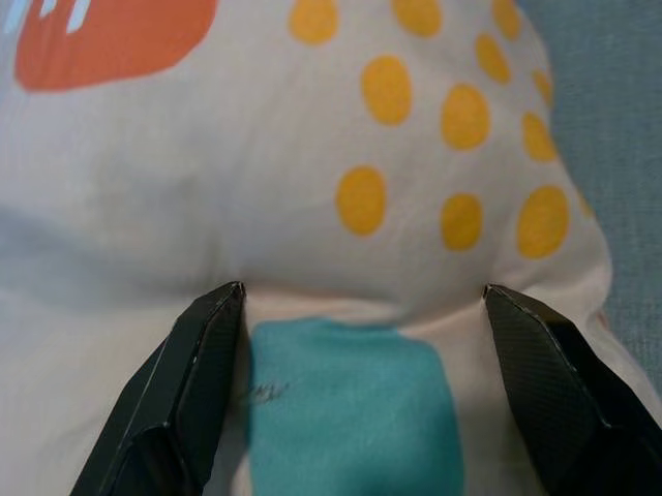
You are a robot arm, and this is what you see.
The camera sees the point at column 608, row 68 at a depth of 16.1 centimetres.
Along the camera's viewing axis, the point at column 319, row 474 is 8.7 centimetres out.
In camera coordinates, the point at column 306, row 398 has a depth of 9.5 centimetres.
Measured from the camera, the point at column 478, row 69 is 10.4 centimetres away.
